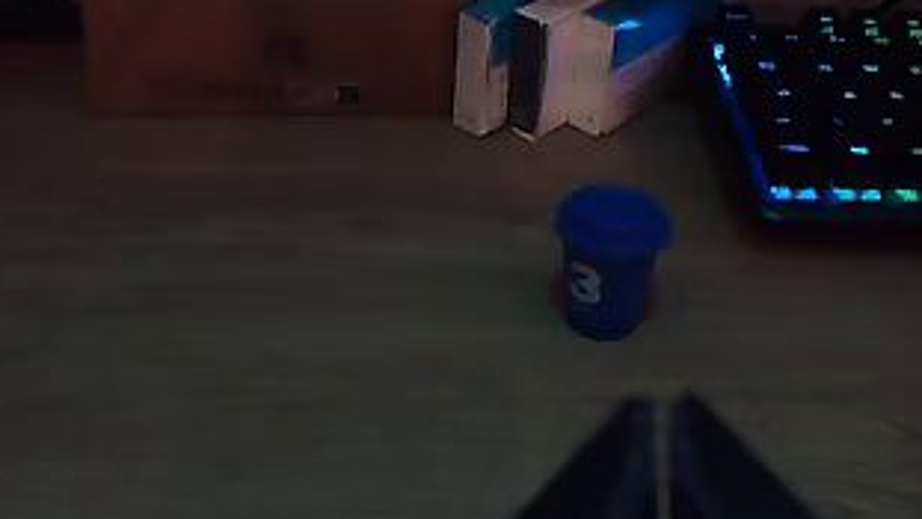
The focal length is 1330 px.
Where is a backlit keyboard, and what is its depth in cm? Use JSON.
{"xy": [864, 117], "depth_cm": 49.1}
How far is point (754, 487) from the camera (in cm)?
10.6
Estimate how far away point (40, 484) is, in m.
0.330
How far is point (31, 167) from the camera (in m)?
0.443
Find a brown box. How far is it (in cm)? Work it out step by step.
Location: (197, 40)
Opposite edges: (88, 35), (453, 44)
Apparent size = √((453 - 88)² + (44 - 35)²) = 365 px
Real size ≈ 13.3 cm
Distance from the camera = focal length × real size / apparent size = 1330 × 13.3 / 365 = 48.5 cm
